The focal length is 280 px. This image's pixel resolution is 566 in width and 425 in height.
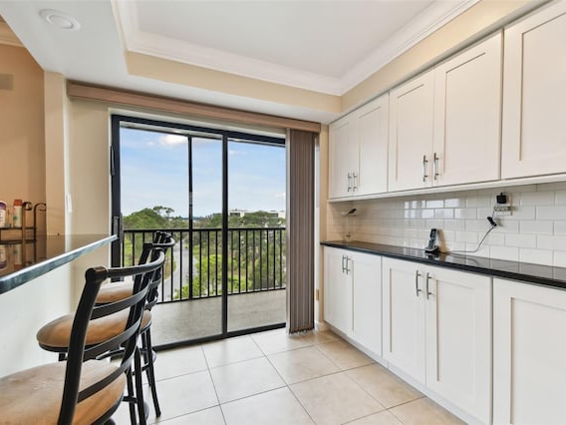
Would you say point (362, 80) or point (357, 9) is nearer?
point (357, 9)

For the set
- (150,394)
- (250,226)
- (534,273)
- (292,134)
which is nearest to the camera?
(534,273)

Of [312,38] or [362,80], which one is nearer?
[312,38]

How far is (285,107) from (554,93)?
1.92 m

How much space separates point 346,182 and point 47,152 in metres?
2.50

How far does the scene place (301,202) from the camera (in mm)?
3118

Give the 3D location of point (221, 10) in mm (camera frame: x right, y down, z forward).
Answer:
(-399, -1325, 1880)

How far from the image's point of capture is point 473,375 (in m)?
1.58

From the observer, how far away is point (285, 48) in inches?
90.1

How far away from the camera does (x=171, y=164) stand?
3196 mm

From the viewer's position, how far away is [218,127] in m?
2.93

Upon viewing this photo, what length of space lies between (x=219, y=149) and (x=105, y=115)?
1.03m

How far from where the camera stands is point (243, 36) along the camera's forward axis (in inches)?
84.4

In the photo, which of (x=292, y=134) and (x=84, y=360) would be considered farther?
(x=292, y=134)

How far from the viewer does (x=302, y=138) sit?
3109mm

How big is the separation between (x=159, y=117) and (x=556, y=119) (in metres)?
2.85

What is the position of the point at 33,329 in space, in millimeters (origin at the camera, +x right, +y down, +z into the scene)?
(-1342, 631, 1581)

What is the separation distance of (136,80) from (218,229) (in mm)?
2060

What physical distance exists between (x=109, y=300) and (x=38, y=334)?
1.48ft

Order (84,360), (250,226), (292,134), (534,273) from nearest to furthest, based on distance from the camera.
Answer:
(84,360) → (534,273) → (292,134) → (250,226)

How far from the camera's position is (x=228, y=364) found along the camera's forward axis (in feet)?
8.06

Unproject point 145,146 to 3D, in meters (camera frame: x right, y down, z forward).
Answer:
(-1.44, -0.70, 3.05)

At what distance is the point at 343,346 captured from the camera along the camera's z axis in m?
2.76
